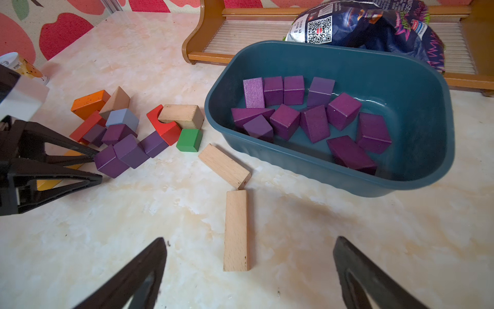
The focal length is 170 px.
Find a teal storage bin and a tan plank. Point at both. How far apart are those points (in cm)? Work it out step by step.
Teal storage bin: pixel (400, 89), depth ≈ 21.8 cm
Tan plank: pixel (230, 171), depth ≈ 22.1 cm
Gap in the image plane ≈ 23.5 cm
Depth gap = 22.1 - 21.8 = 0.3 cm
Straight-line distance = √(gap in the image plane² + depth gap²) = √(23.5² + 0.3²) = 23.5 cm
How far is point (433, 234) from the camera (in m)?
0.169
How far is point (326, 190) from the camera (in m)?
0.205
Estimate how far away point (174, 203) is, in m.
0.227
